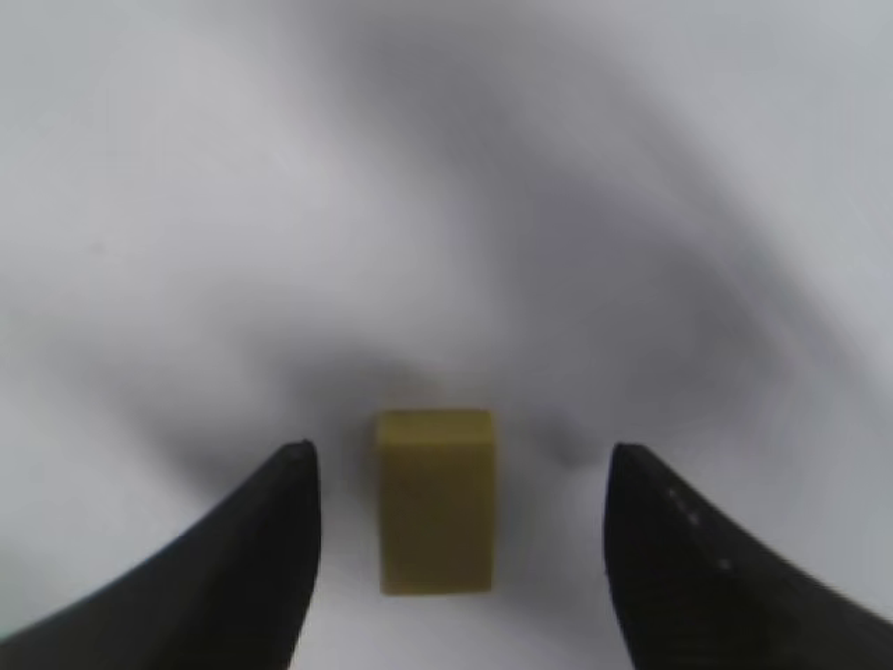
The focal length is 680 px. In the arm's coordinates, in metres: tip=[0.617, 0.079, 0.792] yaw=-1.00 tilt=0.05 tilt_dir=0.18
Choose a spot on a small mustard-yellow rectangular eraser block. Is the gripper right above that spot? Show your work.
Small mustard-yellow rectangular eraser block: at (436, 521)
Spot straight below the gripper: (459, 485)
Error right in the image ≈ -0.003 m
Error up in the image ≈ -0.007 m
Image right, in the arm's axes = (cos(yaw), sin(yaw)) = (cos(-1.00), sin(-1.00)) = (0.540, -0.841)
Image up, in the arm's axes = (-sin(yaw), cos(yaw)) = (0.841, 0.540)
Move = error right * image right + error up * image up = -0.003 * (0.540, -0.841) + (-0.007) * (0.841, 0.540) = (-0.008, -0.001) m
Target = tip + move = (0.617, 0.079) + (-0.008, -0.001) = (0.609, 0.078) m
Distance to move = sqrt((-0.008)^2 + (-0.001)^2) = 0.008 m
Lined up (within 0.02 m)? 0.008 < 0.02, so yes
